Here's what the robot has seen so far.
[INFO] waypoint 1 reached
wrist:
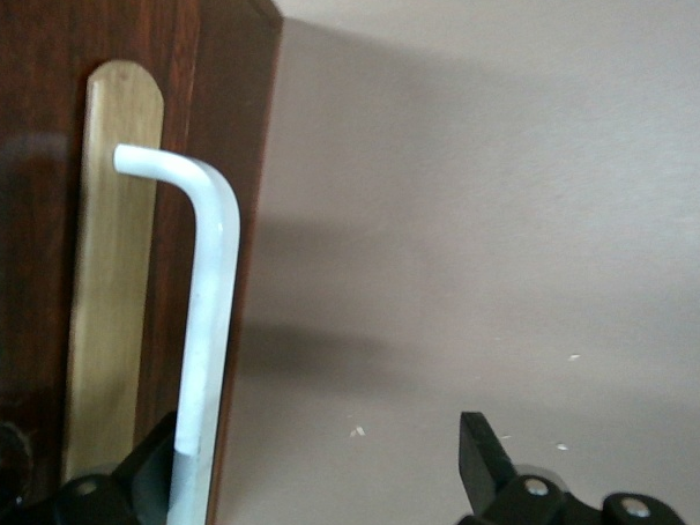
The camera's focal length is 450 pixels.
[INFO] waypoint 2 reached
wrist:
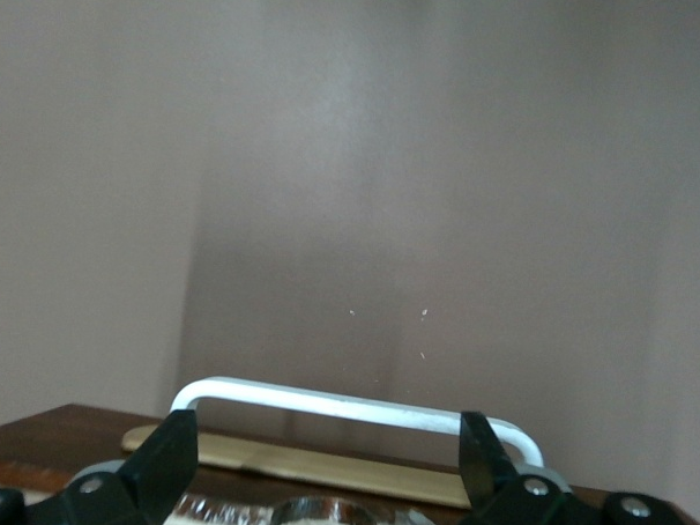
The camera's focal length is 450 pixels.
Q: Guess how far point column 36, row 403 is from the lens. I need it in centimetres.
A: 37 centimetres
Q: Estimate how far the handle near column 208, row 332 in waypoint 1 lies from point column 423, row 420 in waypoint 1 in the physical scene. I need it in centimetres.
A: 19 centimetres
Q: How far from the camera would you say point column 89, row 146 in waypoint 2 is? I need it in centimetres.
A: 37 centimetres
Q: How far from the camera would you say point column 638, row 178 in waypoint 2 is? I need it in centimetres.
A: 32 centimetres
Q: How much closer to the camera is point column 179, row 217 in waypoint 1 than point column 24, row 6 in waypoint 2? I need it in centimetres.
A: 21 centimetres
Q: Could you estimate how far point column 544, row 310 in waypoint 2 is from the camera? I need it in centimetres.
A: 33 centimetres
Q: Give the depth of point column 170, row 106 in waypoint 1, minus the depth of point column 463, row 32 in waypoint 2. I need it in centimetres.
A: -18 centimetres
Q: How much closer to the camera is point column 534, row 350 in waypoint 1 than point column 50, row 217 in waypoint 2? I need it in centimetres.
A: 12 centimetres
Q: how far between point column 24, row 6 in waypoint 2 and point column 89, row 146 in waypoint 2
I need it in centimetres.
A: 13 centimetres
